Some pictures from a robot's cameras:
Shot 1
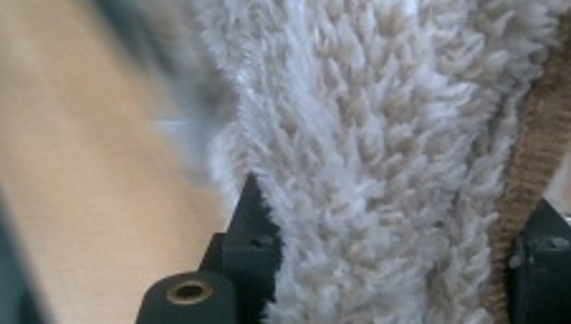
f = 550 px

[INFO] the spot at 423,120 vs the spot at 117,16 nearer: The spot at 423,120.
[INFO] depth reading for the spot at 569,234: 0.072 m.
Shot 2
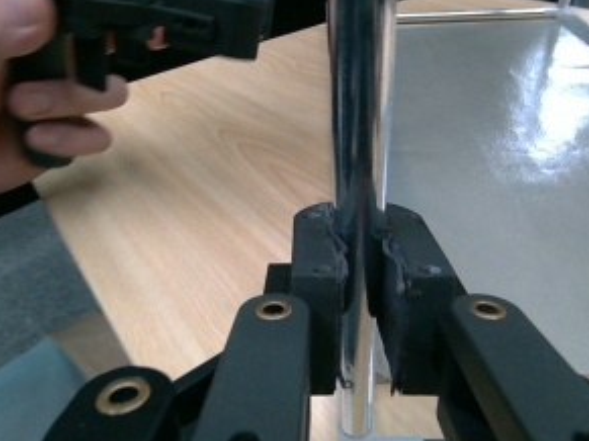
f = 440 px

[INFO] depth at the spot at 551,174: 0.258 m.
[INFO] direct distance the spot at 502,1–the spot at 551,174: 0.406 m.
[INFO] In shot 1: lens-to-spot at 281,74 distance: 0.073 m.
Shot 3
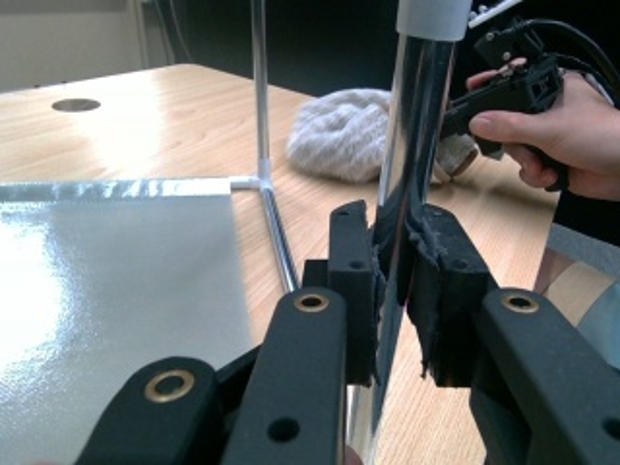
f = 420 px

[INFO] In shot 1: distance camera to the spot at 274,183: 0.075 m.
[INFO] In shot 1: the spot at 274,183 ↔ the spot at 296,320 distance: 0.018 m.
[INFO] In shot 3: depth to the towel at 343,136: 0.376 m.
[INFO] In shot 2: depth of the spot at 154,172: 0.298 m.
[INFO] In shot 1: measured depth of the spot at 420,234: 0.069 m.
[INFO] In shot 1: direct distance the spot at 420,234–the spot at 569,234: 0.022 m.
